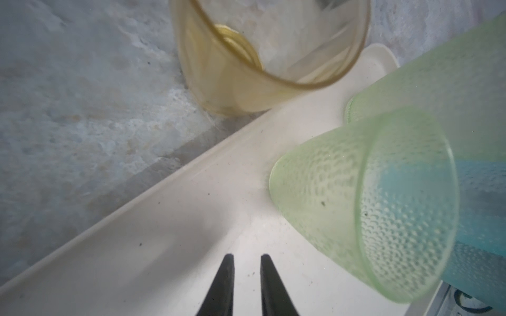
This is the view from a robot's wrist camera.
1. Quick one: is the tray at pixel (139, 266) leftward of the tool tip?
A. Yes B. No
A. Yes
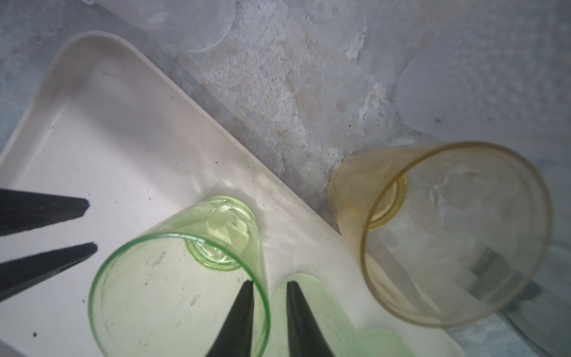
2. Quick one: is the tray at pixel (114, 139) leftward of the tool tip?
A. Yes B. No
A. Yes
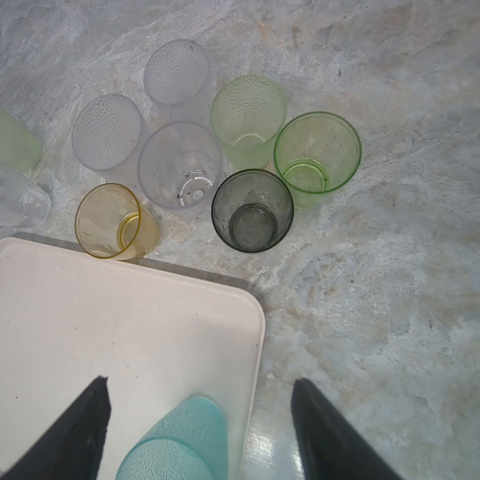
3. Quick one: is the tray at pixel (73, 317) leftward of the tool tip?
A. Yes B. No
A. Yes
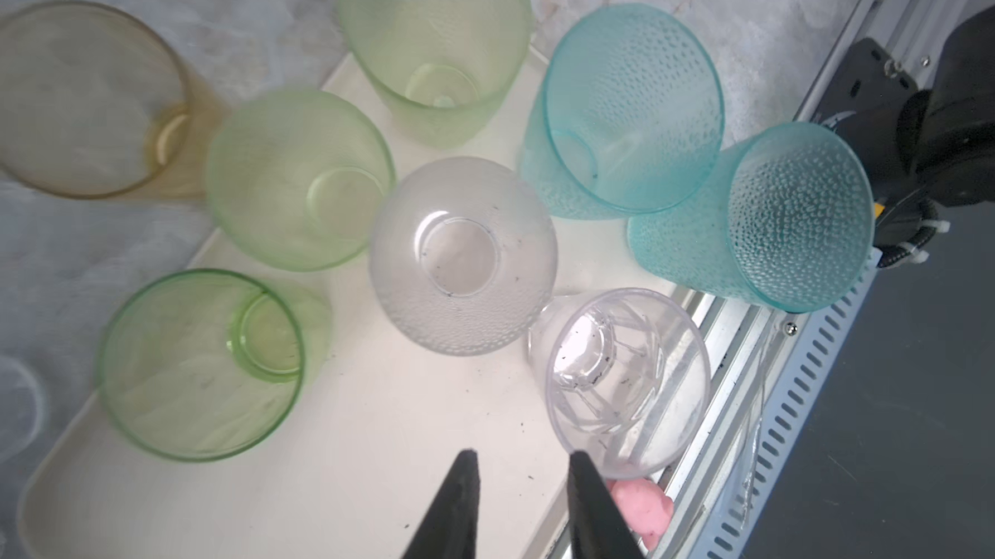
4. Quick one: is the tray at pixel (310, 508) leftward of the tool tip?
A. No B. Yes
B. Yes
